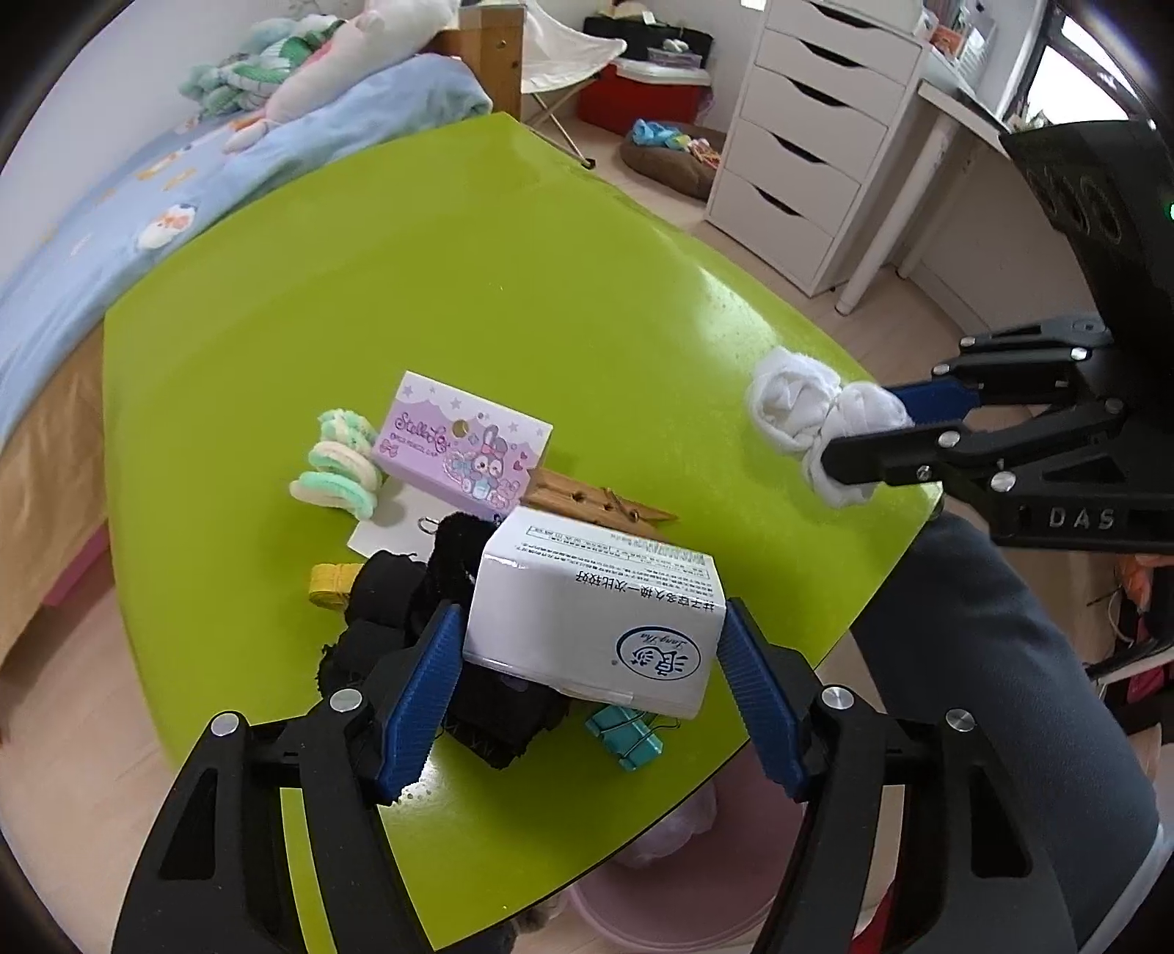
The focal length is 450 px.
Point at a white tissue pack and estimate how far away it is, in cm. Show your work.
Pixel: (588, 610)
Opposite edges: (476, 583), (716, 644)
Apparent size = √((716 − 476)² + (644 − 583)²) = 248 px
True size ≈ 6.3 cm
Depth = focal length × true size / apparent size = 450 × 6.3 / 248 = 11.4 cm
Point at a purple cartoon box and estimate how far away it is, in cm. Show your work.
Pixel: (450, 442)
Opposite edges: (440, 498), (479, 398)
Apparent size = √((479 − 440)² + (498 − 398)²) = 107 px
True size ≈ 3.8 cm
Depth = focal length × true size / apparent size = 450 × 3.8 / 107 = 16.0 cm
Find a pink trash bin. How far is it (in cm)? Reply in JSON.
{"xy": [698, 879], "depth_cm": 32.7}
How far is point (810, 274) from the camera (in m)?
0.843
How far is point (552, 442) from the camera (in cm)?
19.3
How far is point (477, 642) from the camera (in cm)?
11.0
